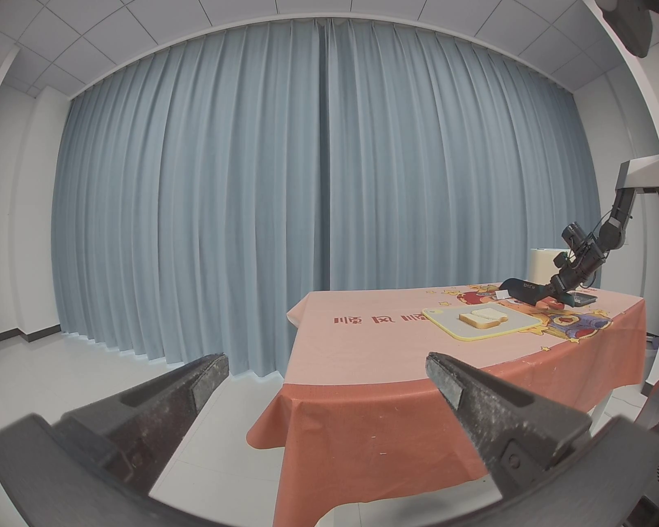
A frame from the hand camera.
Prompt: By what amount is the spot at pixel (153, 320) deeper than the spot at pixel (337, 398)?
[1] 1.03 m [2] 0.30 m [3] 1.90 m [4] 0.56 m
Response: 1

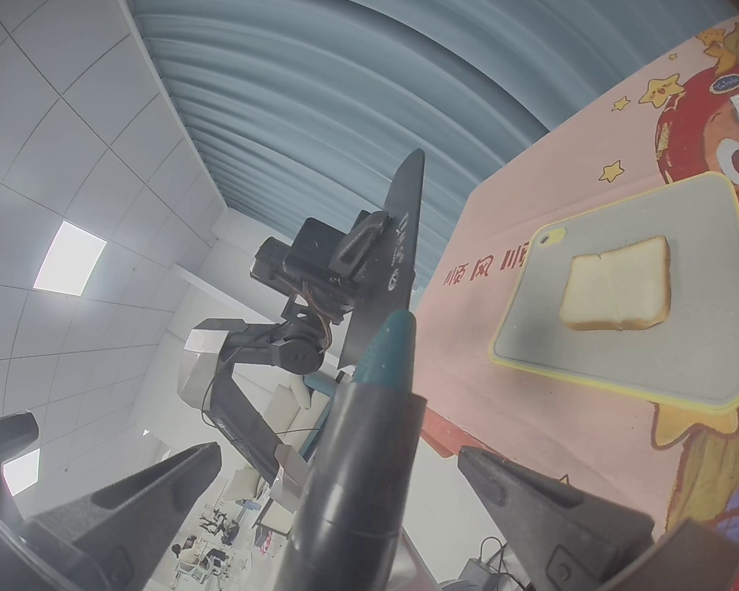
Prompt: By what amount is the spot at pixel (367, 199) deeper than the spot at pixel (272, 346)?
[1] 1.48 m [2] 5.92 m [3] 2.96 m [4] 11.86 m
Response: 1

